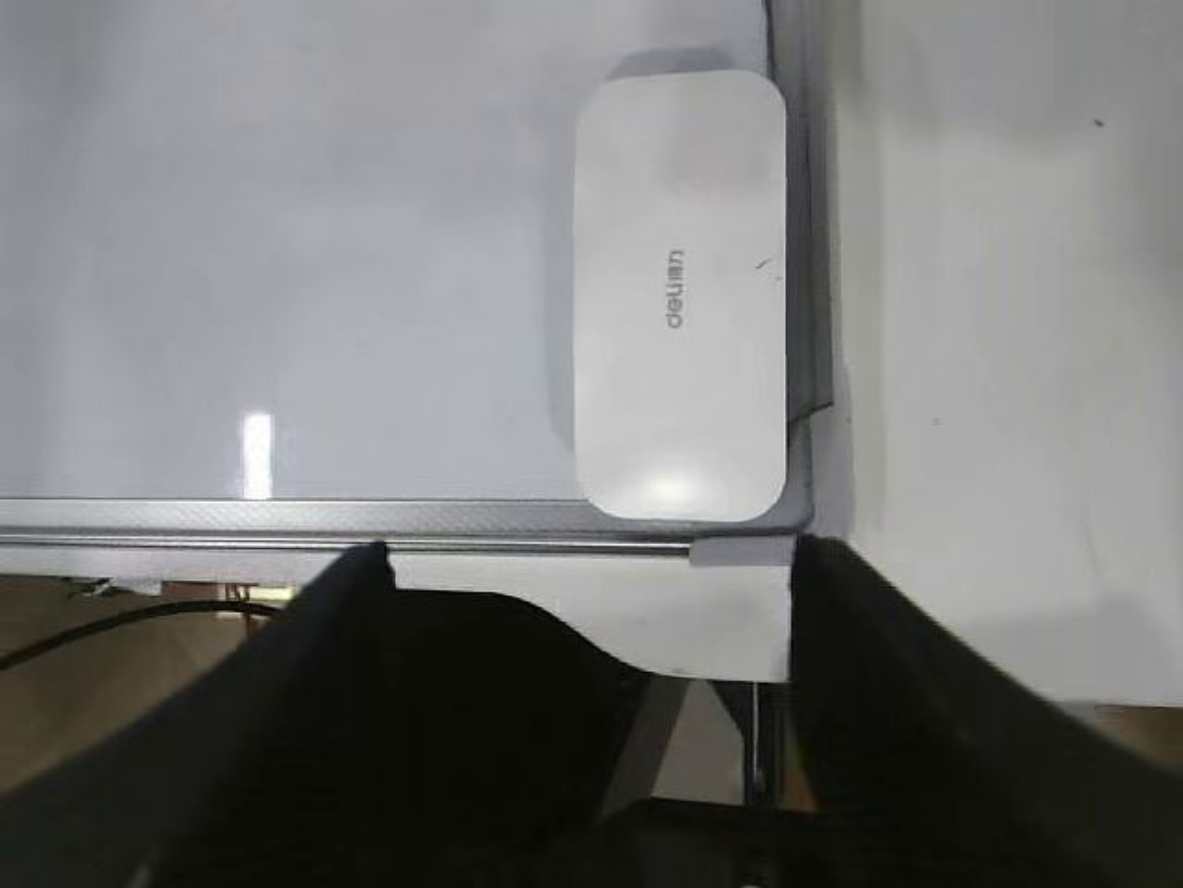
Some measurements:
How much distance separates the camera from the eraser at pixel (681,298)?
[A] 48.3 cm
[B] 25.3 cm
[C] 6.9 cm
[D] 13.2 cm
[B] 25.3 cm
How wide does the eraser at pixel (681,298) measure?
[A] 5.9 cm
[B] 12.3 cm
[A] 5.9 cm
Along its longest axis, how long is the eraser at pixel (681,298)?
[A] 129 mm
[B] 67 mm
[A] 129 mm
